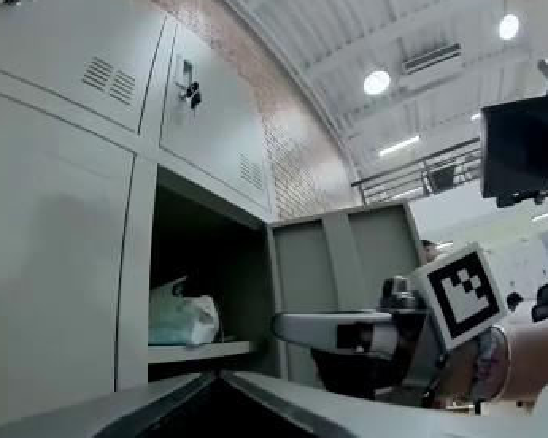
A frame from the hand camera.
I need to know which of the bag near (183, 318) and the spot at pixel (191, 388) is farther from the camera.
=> The bag near (183, 318).
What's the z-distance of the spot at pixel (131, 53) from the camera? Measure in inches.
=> Roughly 11.5in.
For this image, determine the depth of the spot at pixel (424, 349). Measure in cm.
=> Roughly 15.7cm.
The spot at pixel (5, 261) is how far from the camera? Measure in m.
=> Roughly 0.096m.
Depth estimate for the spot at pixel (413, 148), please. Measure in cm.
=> Roughly 561.6cm.
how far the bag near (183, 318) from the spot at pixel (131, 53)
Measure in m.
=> Roughly 0.399m.
